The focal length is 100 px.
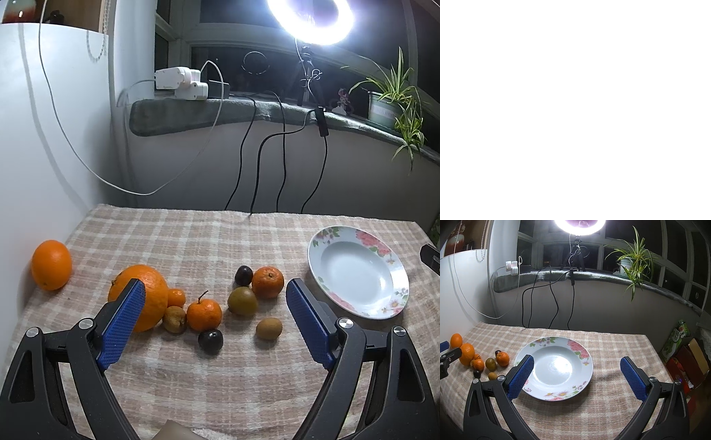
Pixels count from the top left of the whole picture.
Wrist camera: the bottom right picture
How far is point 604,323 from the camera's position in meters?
0.501

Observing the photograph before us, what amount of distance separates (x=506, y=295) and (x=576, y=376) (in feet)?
1.716

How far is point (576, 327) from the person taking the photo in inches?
20.66

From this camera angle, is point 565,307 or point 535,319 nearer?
point 565,307

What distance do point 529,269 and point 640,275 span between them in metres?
0.475

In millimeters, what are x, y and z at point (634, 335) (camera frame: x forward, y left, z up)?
(370, -232, -35)

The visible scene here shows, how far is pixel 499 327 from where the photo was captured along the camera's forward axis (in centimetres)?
35.7

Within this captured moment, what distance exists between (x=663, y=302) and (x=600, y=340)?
0.438 meters

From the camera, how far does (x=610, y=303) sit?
17.60 inches

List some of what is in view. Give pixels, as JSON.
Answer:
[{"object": "bag", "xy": [671, 344]}]

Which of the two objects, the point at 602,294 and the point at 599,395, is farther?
the point at 602,294

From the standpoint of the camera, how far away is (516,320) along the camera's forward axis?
52.1 cm

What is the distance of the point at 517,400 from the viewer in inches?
5.92

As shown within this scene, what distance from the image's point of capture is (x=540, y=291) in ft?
1.430

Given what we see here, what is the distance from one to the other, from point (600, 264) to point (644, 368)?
110.2cm

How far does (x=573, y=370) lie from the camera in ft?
0.746

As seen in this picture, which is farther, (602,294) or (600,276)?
(602,294)

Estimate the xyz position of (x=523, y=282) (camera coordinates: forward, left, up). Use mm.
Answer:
(408, 243, 205)
